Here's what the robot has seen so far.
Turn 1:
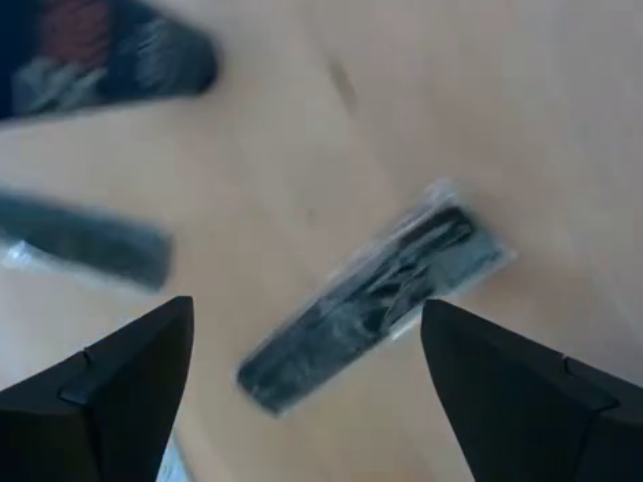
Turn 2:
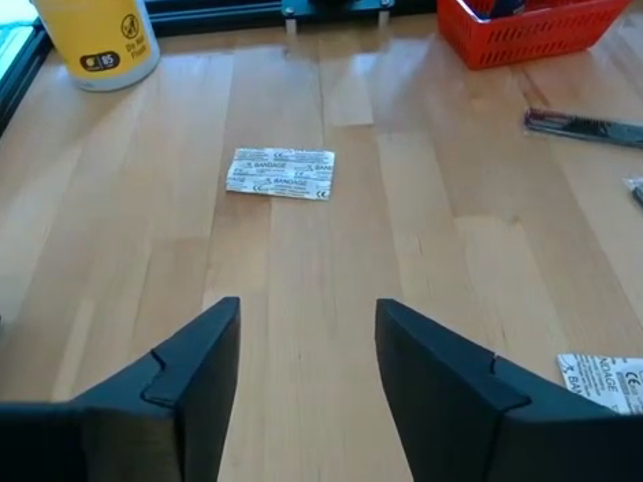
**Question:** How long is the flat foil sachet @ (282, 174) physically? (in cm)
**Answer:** 9.3 cm

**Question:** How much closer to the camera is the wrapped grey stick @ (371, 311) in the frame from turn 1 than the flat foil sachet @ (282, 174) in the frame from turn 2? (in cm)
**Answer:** 20.2 cm

